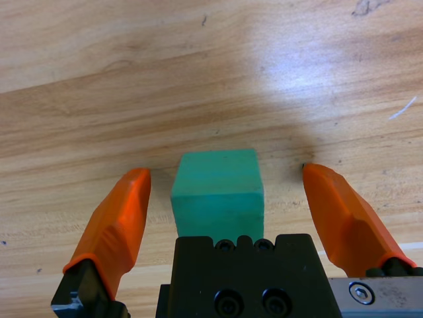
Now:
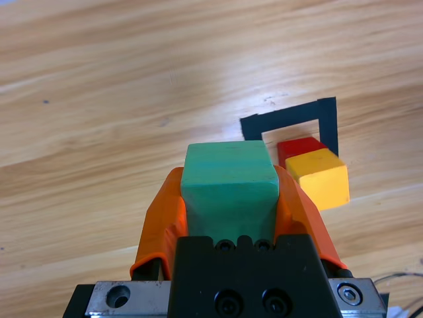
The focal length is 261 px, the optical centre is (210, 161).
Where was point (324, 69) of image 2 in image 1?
out of view
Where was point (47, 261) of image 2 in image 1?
hidden
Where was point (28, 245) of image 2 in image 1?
[46, 241]
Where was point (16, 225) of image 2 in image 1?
[24, 209]
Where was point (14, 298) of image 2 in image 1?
[29, 309]
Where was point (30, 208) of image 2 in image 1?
[48, 181]
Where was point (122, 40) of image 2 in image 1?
out of view
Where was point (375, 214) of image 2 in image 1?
out of view
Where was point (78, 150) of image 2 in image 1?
[149, 65]
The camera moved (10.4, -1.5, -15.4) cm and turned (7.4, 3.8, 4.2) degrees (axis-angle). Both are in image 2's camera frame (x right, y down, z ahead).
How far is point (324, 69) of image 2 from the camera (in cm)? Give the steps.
In image 1: out of view, so can't triangulate
Depth ~ 25.9 cm
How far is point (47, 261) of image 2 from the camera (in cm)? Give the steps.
In image 1: hidden, so can't triangulate
Depth ~ 33.6 cm
